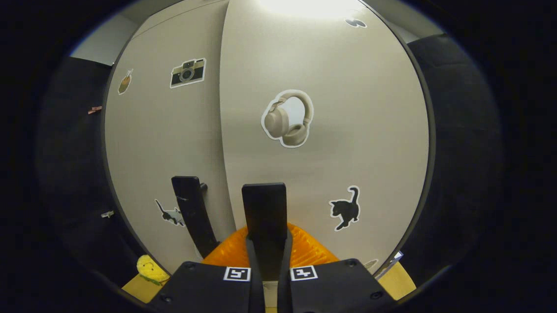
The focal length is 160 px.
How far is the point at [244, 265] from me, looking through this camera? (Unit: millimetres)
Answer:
approx. 72 mm
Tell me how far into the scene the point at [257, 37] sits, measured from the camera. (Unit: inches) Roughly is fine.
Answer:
approx. 5 in
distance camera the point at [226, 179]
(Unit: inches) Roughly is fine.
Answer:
approx. 6 in
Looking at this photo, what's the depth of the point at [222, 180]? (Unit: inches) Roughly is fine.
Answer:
approx. 6 in
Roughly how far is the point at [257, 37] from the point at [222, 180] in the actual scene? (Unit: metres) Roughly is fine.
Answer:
approx. 0.18 m
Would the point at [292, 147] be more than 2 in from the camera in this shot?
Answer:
yes
